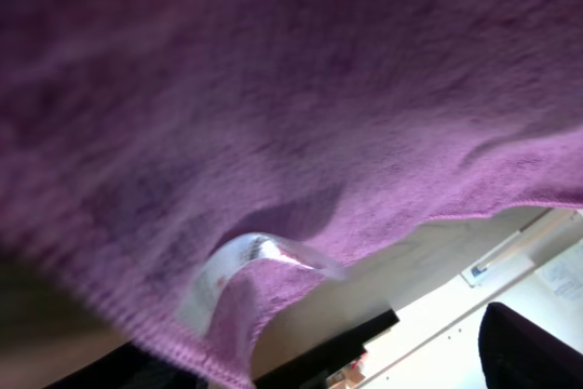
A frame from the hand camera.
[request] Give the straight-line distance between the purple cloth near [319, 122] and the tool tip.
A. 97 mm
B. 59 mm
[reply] B.
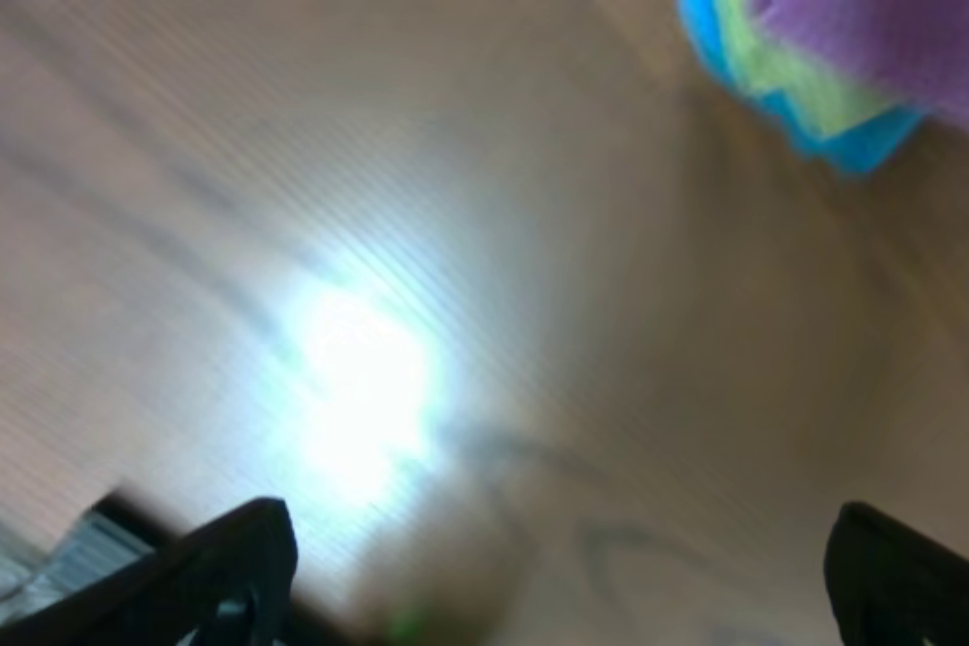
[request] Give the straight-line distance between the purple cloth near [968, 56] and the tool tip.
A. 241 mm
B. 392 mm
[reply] A.
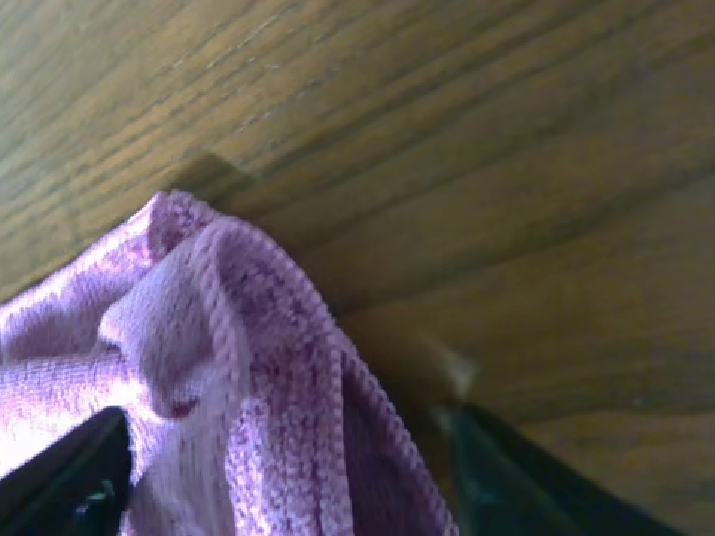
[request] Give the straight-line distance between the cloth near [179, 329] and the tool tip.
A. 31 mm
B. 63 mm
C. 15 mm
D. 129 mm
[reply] A.
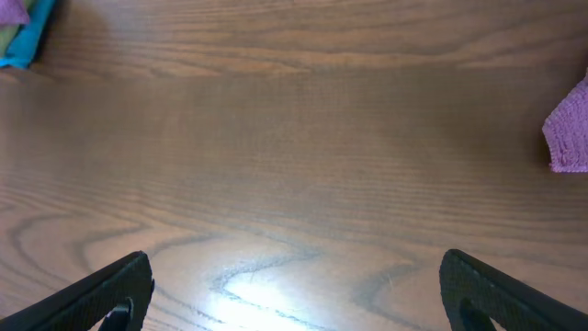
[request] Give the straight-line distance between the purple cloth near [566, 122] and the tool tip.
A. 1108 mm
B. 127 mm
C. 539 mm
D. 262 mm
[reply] D.
